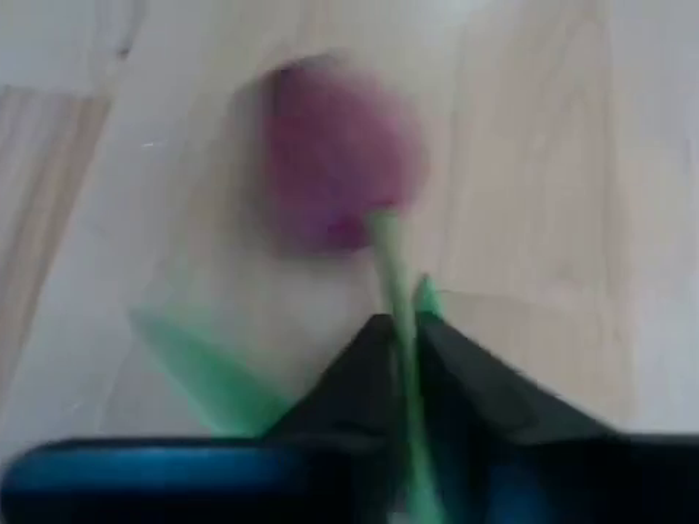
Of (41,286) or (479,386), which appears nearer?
(479,386)

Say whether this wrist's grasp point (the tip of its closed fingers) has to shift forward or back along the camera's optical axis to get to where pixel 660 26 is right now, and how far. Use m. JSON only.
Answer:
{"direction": "forward", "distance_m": 0.029}

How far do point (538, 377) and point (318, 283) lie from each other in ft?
0.176

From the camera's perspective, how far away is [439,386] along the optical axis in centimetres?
8.5

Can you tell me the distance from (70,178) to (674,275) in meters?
0.149

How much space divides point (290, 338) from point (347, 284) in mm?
18

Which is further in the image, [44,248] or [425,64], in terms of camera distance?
[425,64]

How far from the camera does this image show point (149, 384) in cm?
10.0

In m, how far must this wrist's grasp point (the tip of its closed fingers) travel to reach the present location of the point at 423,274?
0.017

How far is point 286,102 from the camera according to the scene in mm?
123

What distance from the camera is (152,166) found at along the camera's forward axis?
116mm

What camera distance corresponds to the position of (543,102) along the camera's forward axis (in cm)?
12.7

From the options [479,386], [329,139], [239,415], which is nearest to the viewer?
[479,386]

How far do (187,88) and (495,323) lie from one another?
98 millimetres

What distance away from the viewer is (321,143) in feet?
0.391

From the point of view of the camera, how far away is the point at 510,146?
0.402ft

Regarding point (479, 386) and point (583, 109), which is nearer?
point (479, 386)

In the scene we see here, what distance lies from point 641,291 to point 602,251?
13mm

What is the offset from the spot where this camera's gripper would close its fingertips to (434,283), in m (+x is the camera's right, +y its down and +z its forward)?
(0.009, -0.013, 0.001)

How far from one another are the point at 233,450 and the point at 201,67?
0.117m

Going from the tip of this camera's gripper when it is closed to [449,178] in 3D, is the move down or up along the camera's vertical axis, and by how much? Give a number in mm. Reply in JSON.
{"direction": "up", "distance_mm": 39}

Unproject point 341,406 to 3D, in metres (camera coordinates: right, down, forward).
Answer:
(-0.001, 0.020, 0.064)

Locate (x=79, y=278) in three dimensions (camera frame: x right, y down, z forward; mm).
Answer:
(-61, 4, 107)

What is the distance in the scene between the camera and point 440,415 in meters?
0.085

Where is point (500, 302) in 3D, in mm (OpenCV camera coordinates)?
(35, 9, 110)

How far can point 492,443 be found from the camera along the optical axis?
2.48 inches

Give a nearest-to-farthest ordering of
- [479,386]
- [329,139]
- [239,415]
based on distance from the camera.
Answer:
1. [479,386]
2. [239,415]
3. [329,139]
